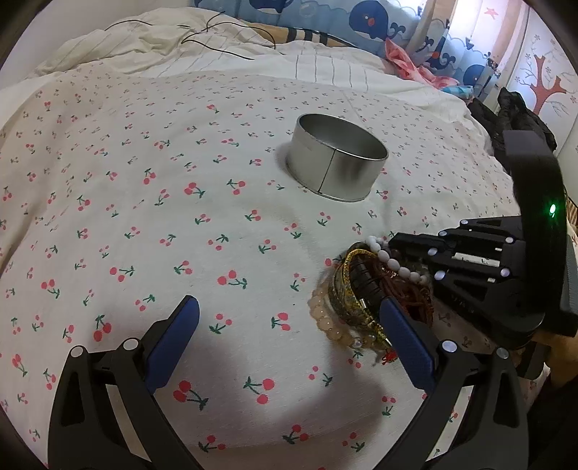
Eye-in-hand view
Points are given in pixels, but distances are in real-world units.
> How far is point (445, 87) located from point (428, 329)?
117.2 centimetres
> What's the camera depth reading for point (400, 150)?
29.9 centimetres
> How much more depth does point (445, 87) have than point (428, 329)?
59.3 centimetres
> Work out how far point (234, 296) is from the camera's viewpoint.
13.0 centimetres
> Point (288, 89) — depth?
35.7 centimetres
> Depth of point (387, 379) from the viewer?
10.8 centimetres
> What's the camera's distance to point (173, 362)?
7.4 centimetres
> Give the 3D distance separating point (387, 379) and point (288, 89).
44.8 centimetres
